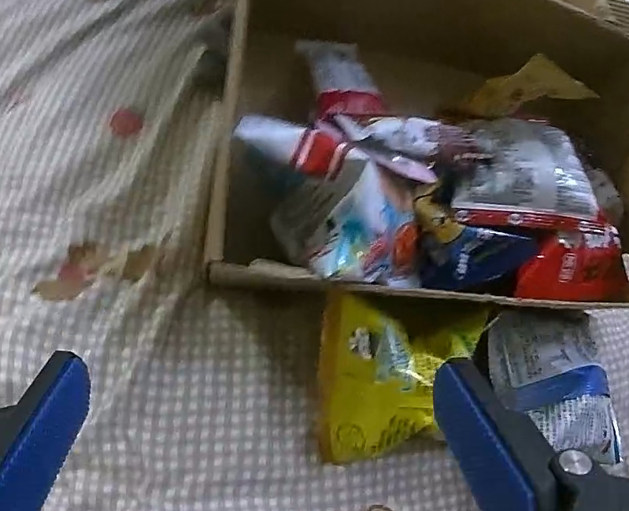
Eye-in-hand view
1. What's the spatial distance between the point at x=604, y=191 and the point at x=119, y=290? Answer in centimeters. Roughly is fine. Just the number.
32
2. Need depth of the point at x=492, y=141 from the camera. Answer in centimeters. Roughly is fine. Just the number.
27
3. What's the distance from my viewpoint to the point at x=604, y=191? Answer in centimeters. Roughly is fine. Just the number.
30
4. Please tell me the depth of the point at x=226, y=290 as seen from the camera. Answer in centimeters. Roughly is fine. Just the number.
26
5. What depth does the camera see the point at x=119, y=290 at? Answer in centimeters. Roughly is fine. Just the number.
23
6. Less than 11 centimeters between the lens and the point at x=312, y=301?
no
